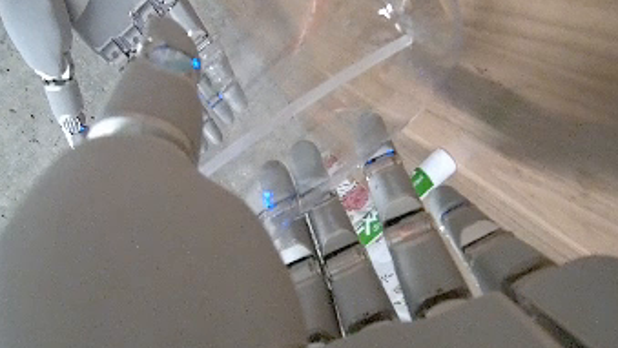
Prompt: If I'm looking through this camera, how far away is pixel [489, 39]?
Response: 6.3 inches.

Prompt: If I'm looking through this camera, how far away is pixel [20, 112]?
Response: 27.3 inches.

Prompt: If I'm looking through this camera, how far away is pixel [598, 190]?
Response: 6.4 inches.

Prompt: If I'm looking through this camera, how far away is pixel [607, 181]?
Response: 6.0 inches.

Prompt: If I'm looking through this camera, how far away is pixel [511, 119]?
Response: 7.2 inches.

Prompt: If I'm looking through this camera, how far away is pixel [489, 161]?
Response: 8.9 inches.

